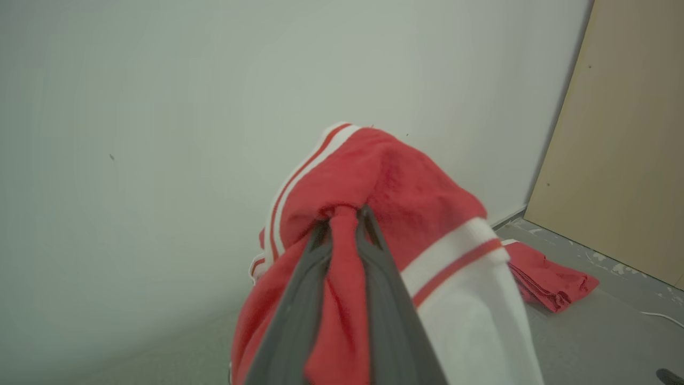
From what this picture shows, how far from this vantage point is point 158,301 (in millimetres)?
462

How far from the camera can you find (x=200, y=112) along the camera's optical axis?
40.0cm

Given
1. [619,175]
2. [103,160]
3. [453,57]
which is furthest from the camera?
[619,175]

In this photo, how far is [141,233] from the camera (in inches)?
16.14

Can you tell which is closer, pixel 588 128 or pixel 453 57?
pixel 453 57

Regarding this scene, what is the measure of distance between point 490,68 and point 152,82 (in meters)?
0.86

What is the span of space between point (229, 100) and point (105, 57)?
0.16 meters

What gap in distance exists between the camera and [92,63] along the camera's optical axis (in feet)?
1.02

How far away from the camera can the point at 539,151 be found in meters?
1.16

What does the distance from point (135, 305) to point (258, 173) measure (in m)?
0.32

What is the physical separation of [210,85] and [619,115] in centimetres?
144.3

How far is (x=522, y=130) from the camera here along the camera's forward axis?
1009mm

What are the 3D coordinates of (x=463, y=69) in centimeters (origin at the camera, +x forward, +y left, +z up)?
(69.9, -33.2, 37.3)

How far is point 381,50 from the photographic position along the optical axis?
54.1 cm

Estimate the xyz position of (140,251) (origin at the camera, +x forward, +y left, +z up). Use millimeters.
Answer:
(418, 336, -79)

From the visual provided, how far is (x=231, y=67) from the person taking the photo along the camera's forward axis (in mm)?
403

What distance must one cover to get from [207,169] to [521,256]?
606mm

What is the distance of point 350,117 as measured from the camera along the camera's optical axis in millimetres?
559

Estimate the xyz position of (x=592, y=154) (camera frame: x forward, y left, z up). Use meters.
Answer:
(1.055, -1.070, 0.214)

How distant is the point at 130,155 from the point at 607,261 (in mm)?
1633

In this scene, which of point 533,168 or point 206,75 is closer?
point 206,75

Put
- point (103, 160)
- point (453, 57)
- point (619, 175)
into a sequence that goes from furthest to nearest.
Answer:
point (619, 175), point (453, 57), point (103, 160)
